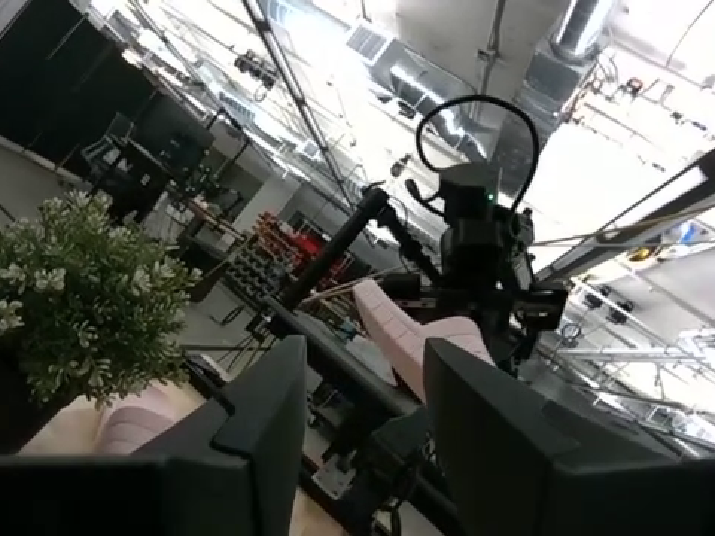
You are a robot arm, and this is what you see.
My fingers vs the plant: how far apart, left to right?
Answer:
The left/right displacement of the plant relative to the tool tip is 19.7 cm to the left.
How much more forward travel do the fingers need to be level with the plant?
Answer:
Along the gripper's pointing direction, the plant lies ahead of the fingertips by 22.6 cm.
